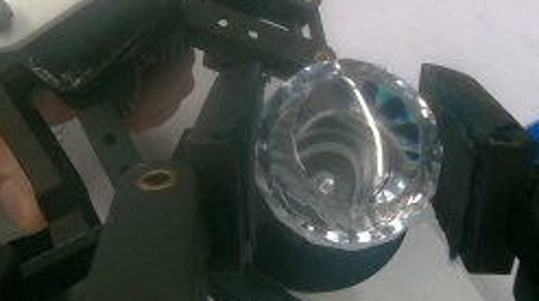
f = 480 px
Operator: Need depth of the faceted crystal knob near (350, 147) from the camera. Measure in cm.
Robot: 8.6
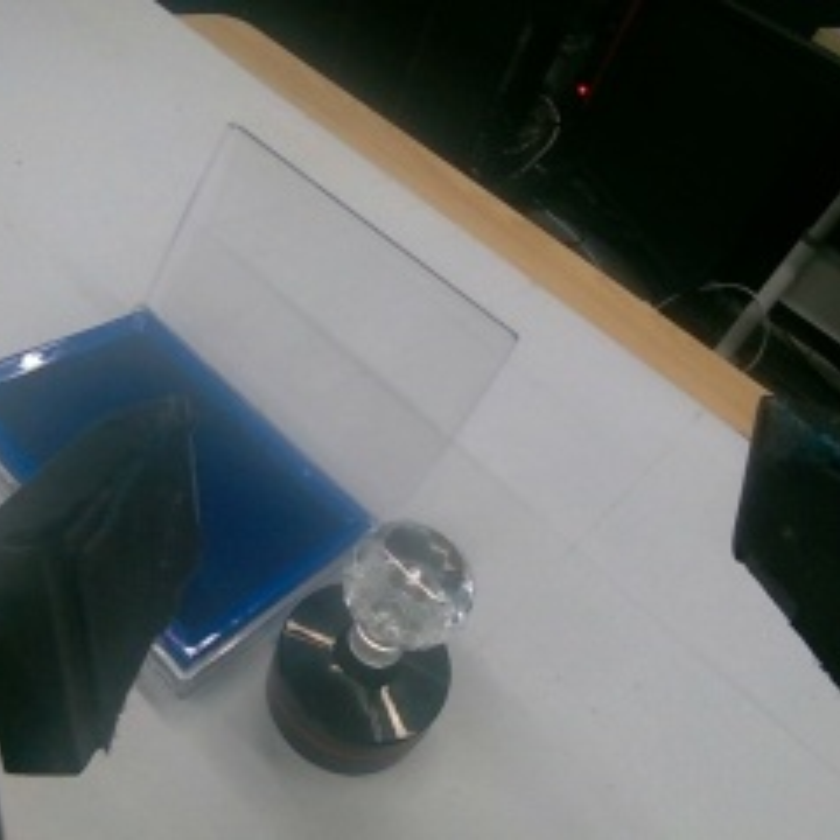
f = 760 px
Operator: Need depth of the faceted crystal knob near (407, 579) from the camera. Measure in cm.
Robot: 18.7
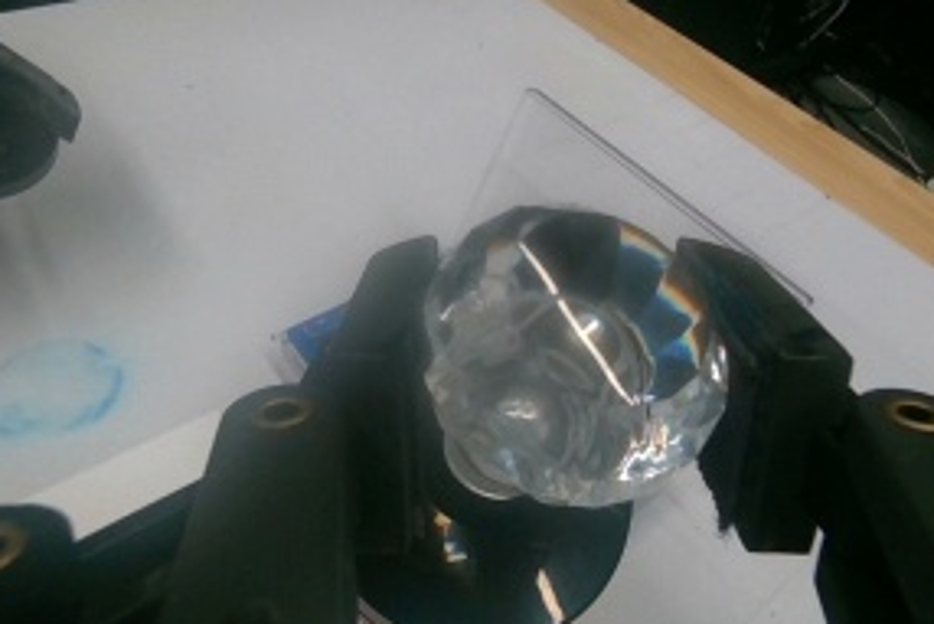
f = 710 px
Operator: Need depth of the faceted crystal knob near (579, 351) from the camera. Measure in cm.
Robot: 8.1
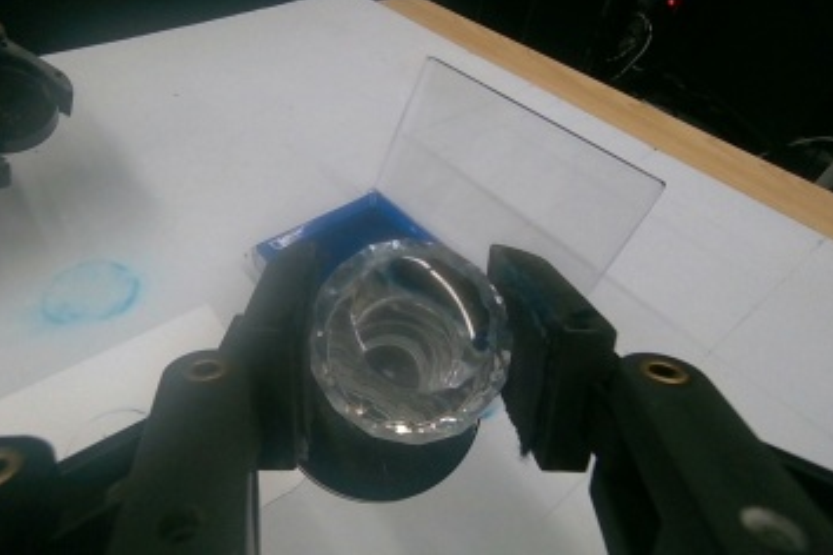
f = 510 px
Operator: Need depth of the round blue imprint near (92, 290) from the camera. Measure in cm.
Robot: 26.9
